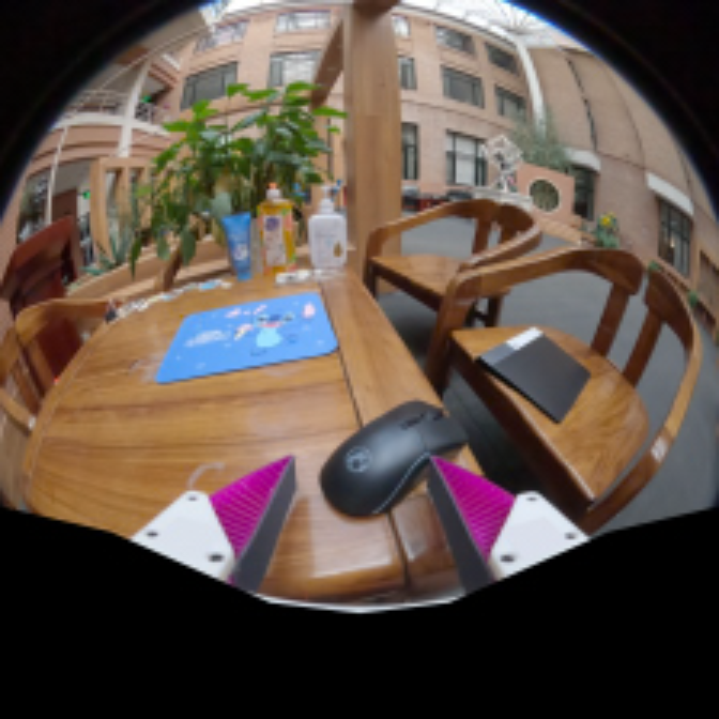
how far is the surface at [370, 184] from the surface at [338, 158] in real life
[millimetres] About 4100 millimetres apart.
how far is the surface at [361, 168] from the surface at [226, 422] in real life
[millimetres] About 1653 millimetres apart.
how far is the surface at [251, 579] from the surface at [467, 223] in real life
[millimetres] About 7038 millimetres apart.
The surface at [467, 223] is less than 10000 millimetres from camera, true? yes
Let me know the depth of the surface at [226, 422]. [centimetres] The depth is 25.4 centimetres.
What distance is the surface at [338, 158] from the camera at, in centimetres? 440.5 centimetres or so.
